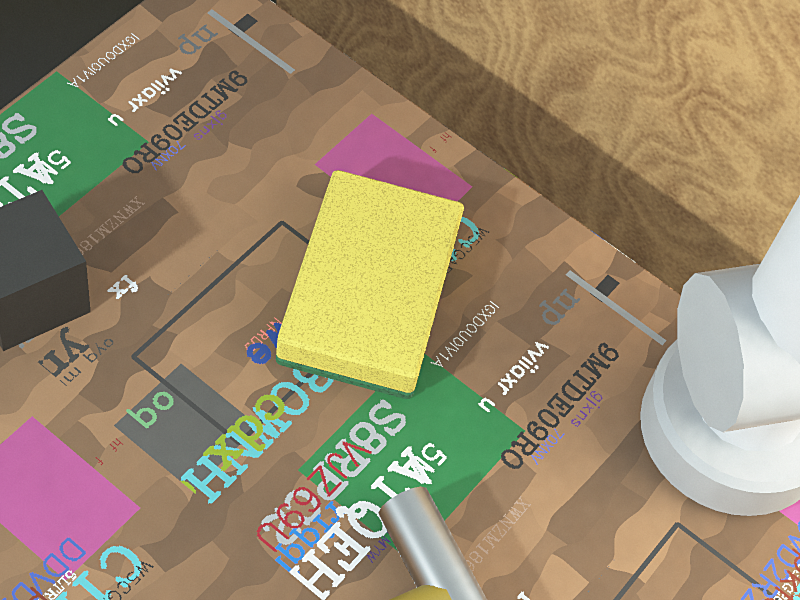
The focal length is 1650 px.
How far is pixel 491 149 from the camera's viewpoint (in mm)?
1083

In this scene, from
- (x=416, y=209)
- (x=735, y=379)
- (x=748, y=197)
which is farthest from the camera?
(x=748, y=197)

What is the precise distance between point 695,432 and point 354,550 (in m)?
0.178

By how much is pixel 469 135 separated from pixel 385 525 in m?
0.370

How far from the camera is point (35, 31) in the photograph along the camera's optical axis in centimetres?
204.4

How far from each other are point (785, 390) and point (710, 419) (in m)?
0.048

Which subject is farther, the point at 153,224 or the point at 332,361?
the point at 153,224

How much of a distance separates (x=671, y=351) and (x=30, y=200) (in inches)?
13.10

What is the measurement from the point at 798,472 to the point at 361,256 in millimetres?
246

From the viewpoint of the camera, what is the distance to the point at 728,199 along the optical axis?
96.0 centimetres

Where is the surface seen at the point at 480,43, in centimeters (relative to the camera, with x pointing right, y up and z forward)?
(5.0, 15.8, 101.8)

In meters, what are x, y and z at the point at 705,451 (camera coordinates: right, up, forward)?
(0.150, -0.074, 0.811)

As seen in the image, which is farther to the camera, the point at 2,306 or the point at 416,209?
the point at 416,209

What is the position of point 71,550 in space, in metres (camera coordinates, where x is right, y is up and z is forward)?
(-0.156, -0.119, 0.784)

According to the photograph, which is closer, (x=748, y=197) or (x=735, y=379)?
(x=735, y=379)

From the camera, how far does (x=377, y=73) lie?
3.651 feet

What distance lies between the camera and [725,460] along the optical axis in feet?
2.657

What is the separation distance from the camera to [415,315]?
2.771 feet

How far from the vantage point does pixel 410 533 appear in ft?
2.566

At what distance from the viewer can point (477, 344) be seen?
87.0 centimetres

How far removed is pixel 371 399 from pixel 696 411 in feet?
0.538

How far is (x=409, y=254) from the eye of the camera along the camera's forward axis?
86.4 cm

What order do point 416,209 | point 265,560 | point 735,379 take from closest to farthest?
1. point 735,379
2. point 265,560
3. point 416,209
